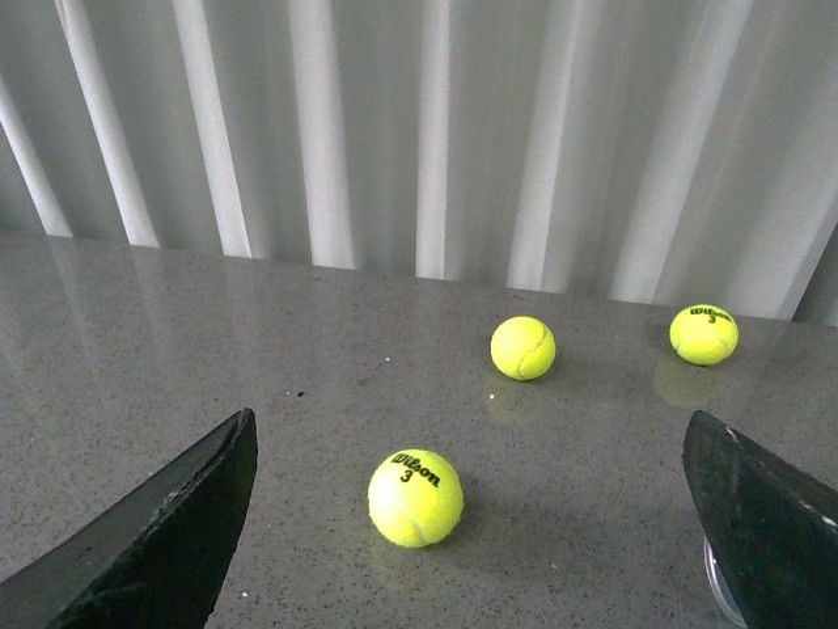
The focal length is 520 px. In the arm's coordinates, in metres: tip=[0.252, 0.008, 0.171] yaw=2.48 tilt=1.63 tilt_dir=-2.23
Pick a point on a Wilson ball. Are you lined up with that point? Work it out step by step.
Wilson ball: at (415, 498)
Spot straight below the gripper: below the image
Gap right in the image ~ -0.006 m
Gap up in the image ~ 0.180 m
Image right, in the arm's axes = (cos(yaw), sin(yaw)) = (cos(2.48), sin(2.48)) = (-0.789, 0.614)
Image up, in the arm's axes = (-sin(yaw), cos(yaw)) = (-0.614, -0.789)
Move = gap right * image right + gap up * image up = -0.006 * (-0.789, 0.614) + 0.180 * (-0.614, -0.789) = (-0.106, -0.146) m
New position = tip + move = (0.252, 0.008) + (-0.106, -0.146) = (0.146, -0.138) m
Length of the move = sqrt((-0.106)**2 + (-0.146)**2) = 0.180 m
Lined up (within 0.02 m)? 0.180 >= 0.02, so no
